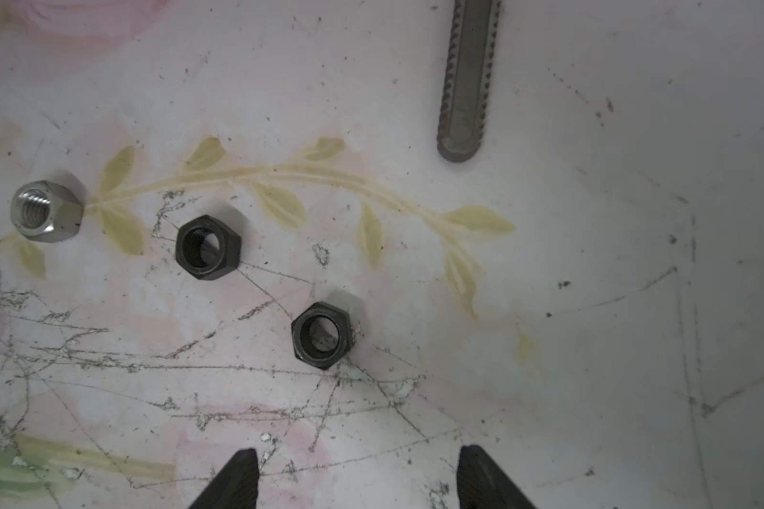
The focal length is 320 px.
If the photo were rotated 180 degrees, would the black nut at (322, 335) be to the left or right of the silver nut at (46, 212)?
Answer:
left
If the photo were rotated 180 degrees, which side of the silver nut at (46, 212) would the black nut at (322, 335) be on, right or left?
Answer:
left
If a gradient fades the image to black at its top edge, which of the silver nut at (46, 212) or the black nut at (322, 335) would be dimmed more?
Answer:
the silver nut
